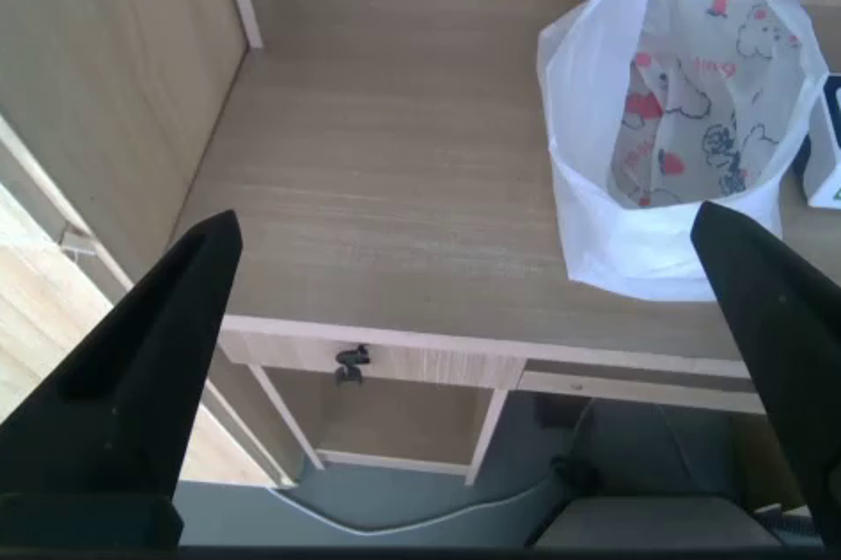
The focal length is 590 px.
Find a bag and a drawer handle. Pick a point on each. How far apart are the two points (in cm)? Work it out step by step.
Bag: pixel (683, 70), depth: about 60.2 cm
Drawer handle: pixel (352, 358), depth: about 50.3 cm
Difference in the image plane: about 43.2 cm
Depth difference = 60.2 - 50.3 = 9.9 cm
Straight-line distance = sqrt(difference in the image plane^2 + depth difference^2) = sqrt(43.2^2 + 9.9^2) = 44.3 cm
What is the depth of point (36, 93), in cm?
33.4
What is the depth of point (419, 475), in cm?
106.7
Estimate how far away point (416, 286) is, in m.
0.48
